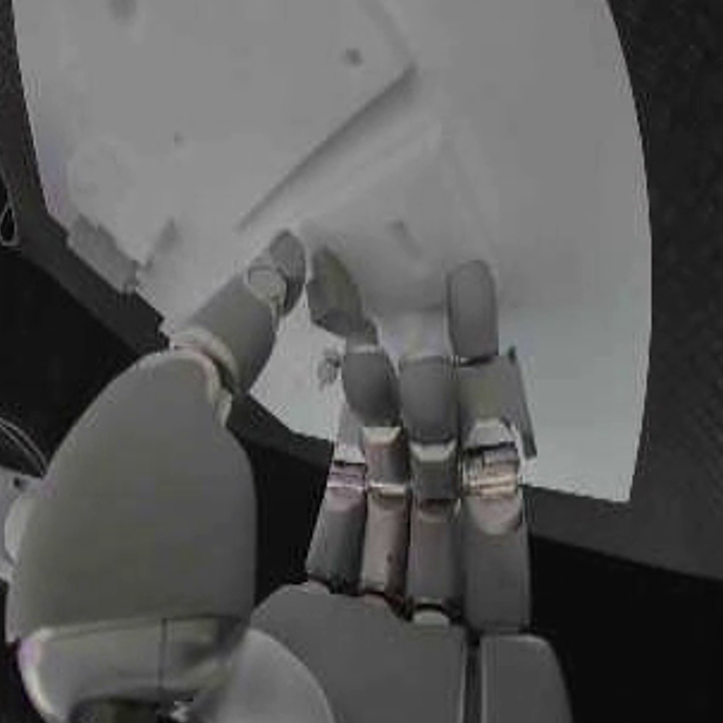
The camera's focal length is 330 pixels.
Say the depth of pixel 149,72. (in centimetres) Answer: 9.0 centimetres
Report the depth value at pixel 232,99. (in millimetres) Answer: 93 millimetres
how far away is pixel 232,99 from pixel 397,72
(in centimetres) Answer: 5.7 centimetres
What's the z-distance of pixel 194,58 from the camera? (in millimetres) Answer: 83 millimetres
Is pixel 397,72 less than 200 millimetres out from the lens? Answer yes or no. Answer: Yes
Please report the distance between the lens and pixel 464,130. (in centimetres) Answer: 8.7 centimetres
